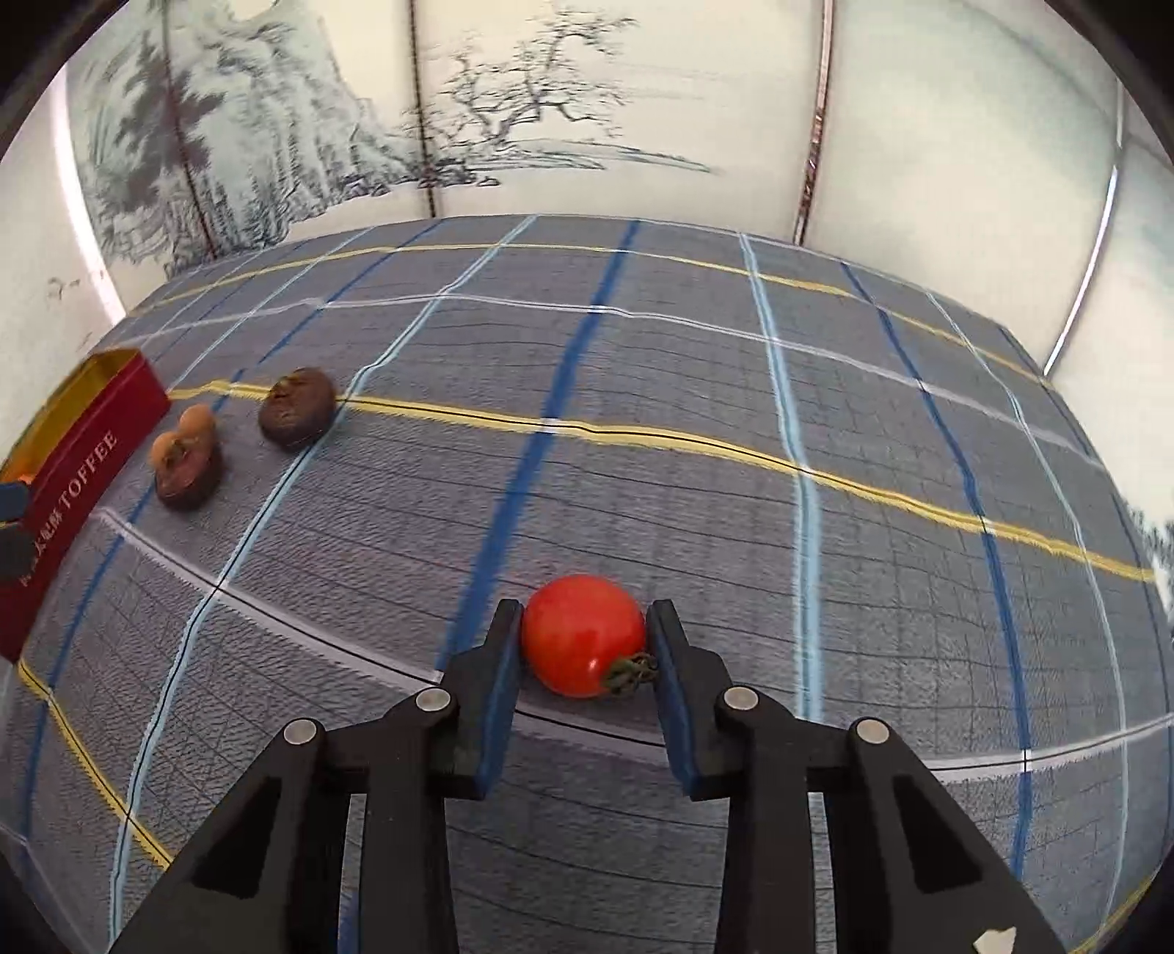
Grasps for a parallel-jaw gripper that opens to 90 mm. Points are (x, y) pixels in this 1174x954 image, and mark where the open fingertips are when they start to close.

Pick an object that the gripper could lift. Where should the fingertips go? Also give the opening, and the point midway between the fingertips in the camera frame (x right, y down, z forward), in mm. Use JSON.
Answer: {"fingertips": [[268, 478], [338, 375]], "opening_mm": 72, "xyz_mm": [-131, -36, 181]}

